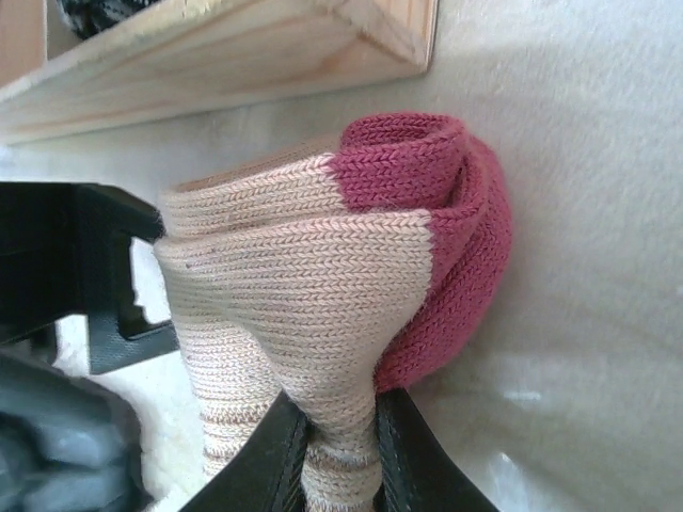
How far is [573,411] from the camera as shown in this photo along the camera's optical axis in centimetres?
8.3

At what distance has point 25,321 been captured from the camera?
12.9cm

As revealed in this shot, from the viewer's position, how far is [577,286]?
8.2 cm

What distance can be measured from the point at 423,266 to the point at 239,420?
0.186 ft

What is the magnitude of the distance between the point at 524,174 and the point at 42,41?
9.93 inches

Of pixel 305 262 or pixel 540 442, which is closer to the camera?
pixel 305 262

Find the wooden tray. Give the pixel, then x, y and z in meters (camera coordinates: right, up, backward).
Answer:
(213, 56), at (-0.030, 0.047, -0.099)

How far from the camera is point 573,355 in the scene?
8.3 cm

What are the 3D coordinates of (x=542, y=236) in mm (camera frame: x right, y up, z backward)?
(42, 4, -86)

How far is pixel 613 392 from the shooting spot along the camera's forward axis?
79mm

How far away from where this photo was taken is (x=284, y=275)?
6.7cm

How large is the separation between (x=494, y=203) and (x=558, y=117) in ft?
0.078

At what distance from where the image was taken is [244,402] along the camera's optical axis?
0.092m

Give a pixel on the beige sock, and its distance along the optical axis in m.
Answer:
[299,267], 0.066 m

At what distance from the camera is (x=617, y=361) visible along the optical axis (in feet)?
0.257

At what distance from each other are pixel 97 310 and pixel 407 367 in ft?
0.387

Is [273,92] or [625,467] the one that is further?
[273,92]

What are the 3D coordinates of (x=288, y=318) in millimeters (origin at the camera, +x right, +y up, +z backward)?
(-8, -11, -68)
